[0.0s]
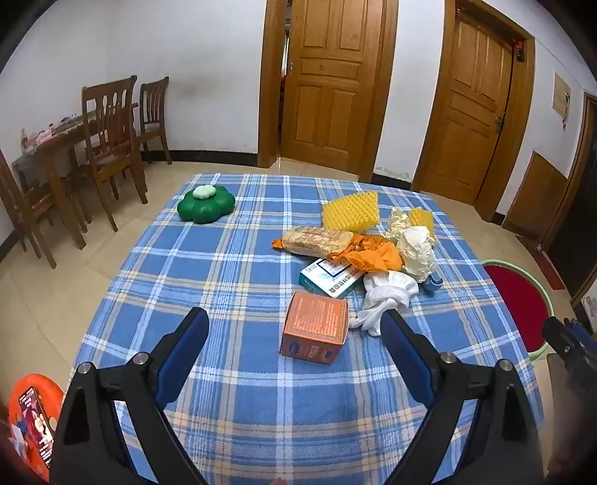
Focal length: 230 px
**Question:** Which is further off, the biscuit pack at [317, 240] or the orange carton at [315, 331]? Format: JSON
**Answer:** {"answer": "biscuit pack"}

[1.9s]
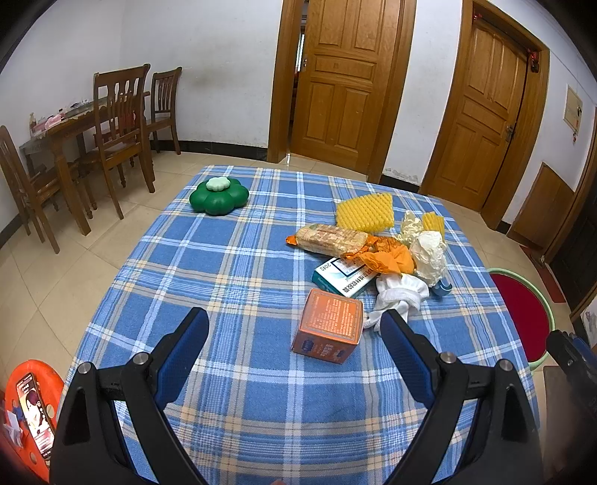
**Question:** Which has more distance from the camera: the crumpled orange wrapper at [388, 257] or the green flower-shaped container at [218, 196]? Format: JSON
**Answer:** {"answer": "green flower-shaped container"}

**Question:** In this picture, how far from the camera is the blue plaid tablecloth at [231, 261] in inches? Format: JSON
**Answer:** {"answer_in": 10.6}

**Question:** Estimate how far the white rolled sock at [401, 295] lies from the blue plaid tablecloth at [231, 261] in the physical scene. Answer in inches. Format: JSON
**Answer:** {"answer_in": 7.7}

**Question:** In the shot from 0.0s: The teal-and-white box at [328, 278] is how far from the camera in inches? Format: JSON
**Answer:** {"answer_in": 9.5}

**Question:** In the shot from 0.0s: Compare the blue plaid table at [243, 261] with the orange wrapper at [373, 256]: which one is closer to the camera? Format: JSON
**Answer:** {"answer": "orange wrapper"}

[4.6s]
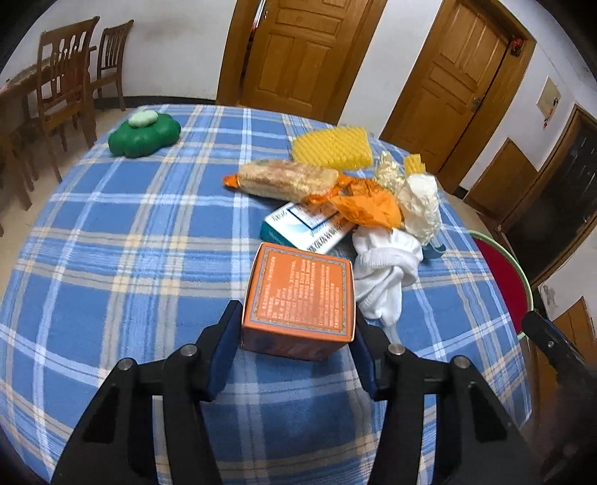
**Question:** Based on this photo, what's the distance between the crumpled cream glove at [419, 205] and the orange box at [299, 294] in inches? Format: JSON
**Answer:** {"answer_in": 5.5}

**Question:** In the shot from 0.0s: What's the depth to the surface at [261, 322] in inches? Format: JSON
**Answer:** {"answer_in": 8.5}

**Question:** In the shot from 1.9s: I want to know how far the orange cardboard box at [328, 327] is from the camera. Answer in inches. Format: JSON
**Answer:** {"answer_in": 6.6}

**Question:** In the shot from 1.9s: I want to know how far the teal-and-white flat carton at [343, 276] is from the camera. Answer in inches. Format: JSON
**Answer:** {"answer_in": 9.5}

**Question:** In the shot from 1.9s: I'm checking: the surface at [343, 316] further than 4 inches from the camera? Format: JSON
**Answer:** {"answer": true}

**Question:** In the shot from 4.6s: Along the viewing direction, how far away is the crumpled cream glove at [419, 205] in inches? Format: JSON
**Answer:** {"answer_in": 6.8}

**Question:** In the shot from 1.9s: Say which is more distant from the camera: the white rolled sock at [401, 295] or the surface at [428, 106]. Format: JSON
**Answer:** {"answer": "surface at [428, 106]"}

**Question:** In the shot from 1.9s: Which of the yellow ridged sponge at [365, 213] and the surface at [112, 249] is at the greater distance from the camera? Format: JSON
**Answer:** {"answer": "surface at [112, 249]"}

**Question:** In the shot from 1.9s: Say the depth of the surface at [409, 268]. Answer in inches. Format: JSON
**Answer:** {"answer_in": 9.4}

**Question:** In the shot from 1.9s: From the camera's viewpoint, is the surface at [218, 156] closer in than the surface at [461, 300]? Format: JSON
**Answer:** {"answer": false}

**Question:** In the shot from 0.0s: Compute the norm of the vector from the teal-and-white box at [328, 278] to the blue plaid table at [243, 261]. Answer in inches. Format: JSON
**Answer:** {"answer_in": 4.3}

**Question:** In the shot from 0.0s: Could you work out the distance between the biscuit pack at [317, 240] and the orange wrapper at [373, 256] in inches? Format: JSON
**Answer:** {"answer_in": 2.6}

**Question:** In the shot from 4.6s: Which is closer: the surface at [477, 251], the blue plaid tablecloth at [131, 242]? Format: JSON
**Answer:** {"answer": "blue plaid tablecloth at [131, 242]"}

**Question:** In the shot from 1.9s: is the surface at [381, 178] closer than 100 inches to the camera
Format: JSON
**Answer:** {"answer": true}

